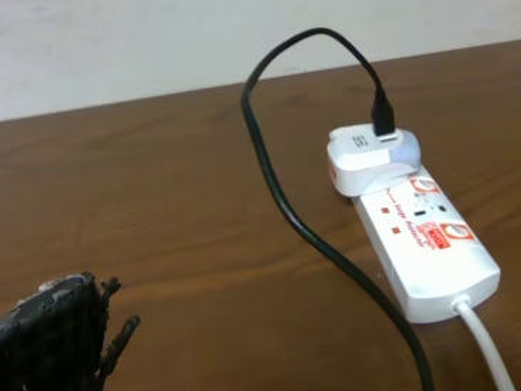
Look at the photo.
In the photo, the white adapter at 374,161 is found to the right of the gripper.
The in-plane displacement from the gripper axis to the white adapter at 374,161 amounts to 1.3 inches right and 3.2 inches down.
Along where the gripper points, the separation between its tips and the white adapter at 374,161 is 9.2 inches.
